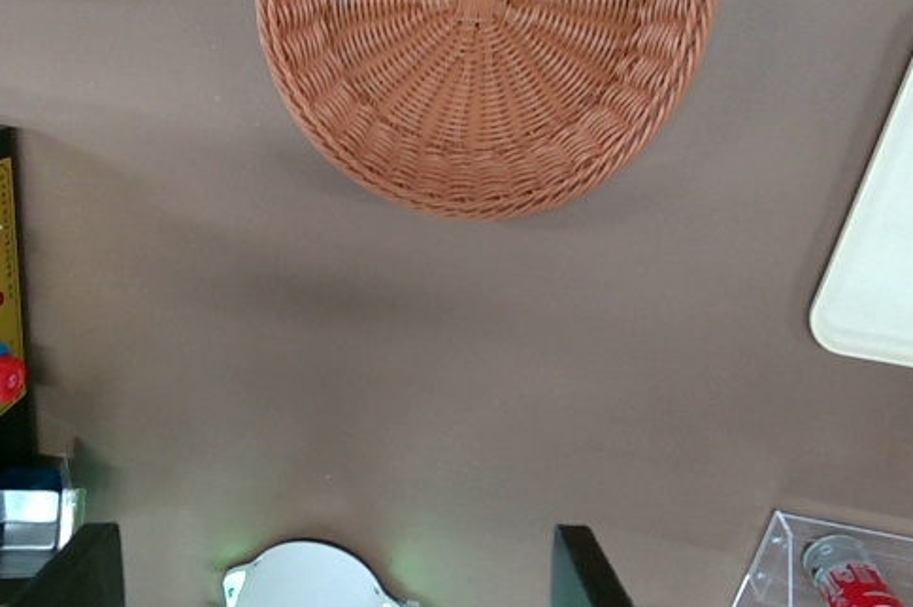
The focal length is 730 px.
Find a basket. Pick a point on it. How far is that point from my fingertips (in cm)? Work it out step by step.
Where the fingertips would meet: pixel (343, 536), depth ≈ 16.3 cm
Basket: pixel (487, 10), depth ≈ 50.8 cm
Forward = object depth - fingertip depth = 50.8 - 16.3 = 34.5 cm
Right of the fingertips ≈ 7.5 cm
Down from the fingertips ≈ -25.6 cm
Straight-line distance = √(forward² + right² + down²) = √(34.5² + 7.5² + (-25.6)²) = 43.6 cm
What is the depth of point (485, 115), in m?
0.536
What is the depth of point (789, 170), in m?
0.529
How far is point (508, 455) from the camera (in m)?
0.659
